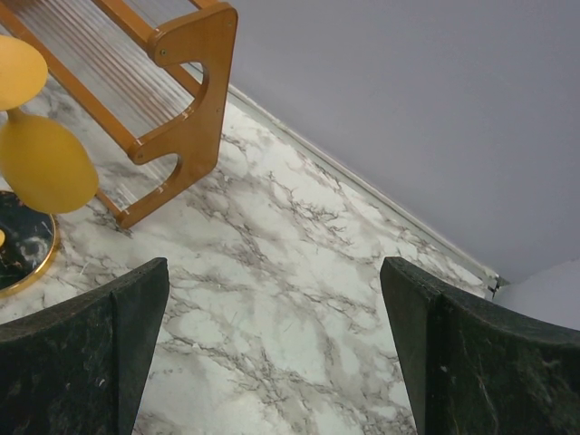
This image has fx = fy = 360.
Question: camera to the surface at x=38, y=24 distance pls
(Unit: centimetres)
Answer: The distance from the camera to the surface at x=38, y=24 is 66.7cm.

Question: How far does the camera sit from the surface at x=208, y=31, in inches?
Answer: Looking through the camera, the surface at x=208, y=31 is about 14.2in away.

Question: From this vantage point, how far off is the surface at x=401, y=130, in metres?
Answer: The distance from the camera to the surface at x=401, y=130 is 0.592m.

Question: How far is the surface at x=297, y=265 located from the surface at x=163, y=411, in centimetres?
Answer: The estimated distance from the surface at x=163, y=411 to the surface at x=297, y=265 is 28.0cm.

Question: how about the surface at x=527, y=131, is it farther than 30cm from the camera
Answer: yes

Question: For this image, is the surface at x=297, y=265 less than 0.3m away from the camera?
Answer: no

